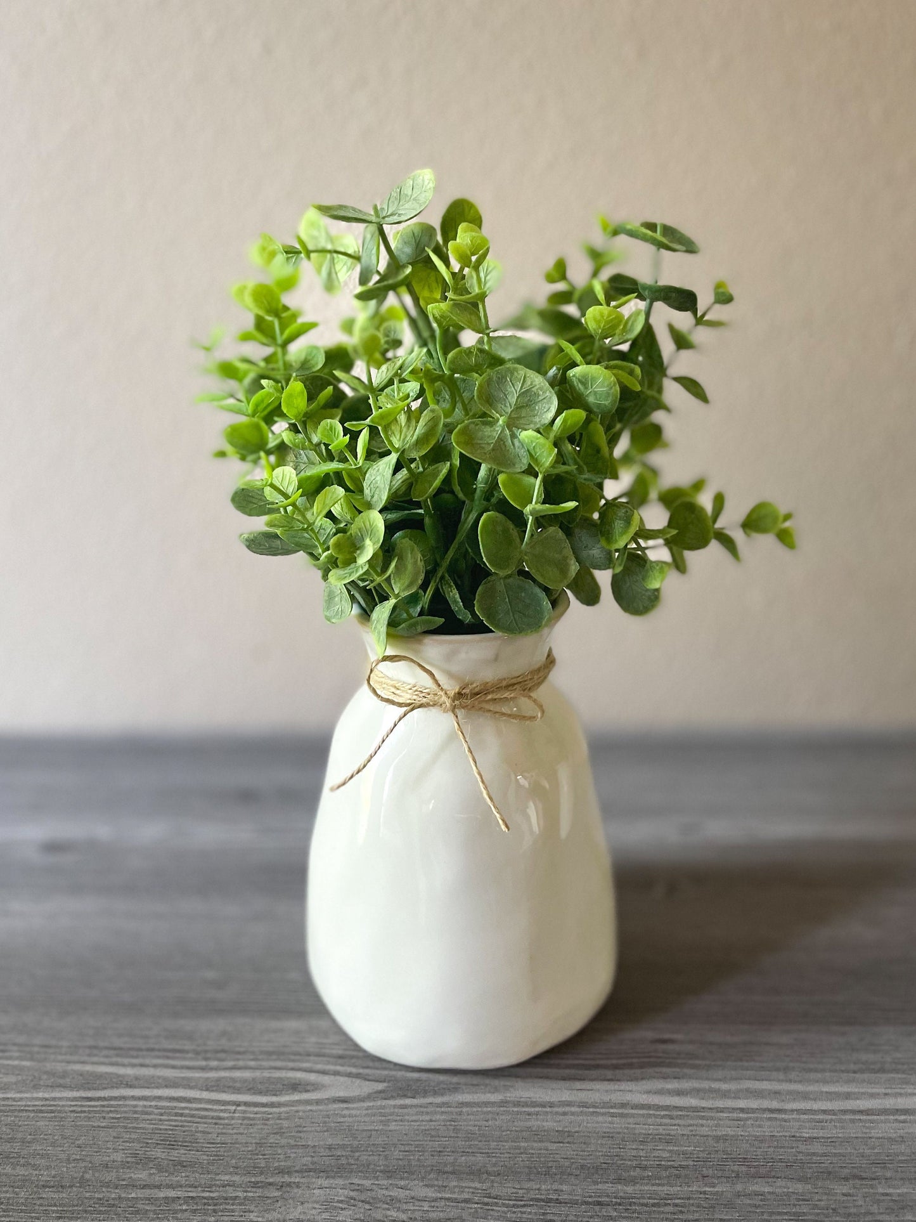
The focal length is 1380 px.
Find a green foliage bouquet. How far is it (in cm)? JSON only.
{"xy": [466, 424], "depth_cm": 49.2}
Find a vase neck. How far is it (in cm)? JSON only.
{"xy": [464, 654], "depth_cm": 53.6}
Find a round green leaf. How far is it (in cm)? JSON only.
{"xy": [516, 396], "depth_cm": 49.1}
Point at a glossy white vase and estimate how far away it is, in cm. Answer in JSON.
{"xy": [461, 880], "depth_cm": 55.2}
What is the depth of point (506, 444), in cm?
49.2
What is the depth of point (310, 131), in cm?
74.1
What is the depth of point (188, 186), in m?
0.75
